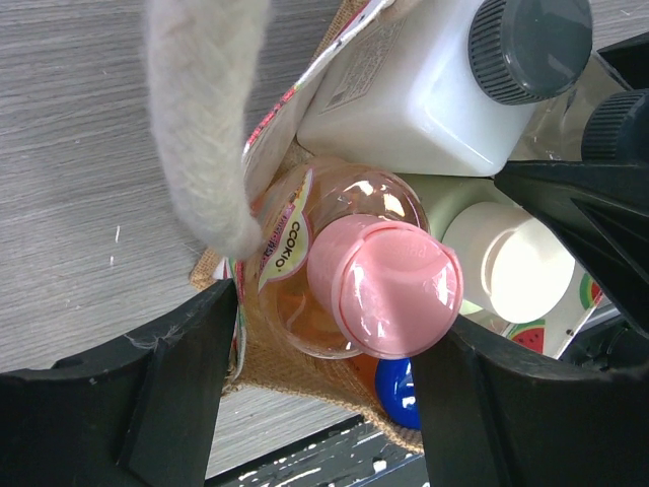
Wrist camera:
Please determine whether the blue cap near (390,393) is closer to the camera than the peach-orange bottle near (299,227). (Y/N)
N

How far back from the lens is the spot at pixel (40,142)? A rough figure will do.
Approximately 9 inches.

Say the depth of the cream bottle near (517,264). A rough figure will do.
6 inches or so.

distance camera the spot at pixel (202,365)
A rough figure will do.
4 inches, roughly.

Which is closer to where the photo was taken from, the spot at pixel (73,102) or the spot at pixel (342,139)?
The closer one is the spot at pixel (342,139).

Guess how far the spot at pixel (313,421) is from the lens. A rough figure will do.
Its depth is about 13 inches.

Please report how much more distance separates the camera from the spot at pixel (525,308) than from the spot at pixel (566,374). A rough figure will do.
About 4 inches further away.

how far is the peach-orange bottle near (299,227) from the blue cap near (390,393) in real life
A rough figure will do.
That's roughly 4 inches.

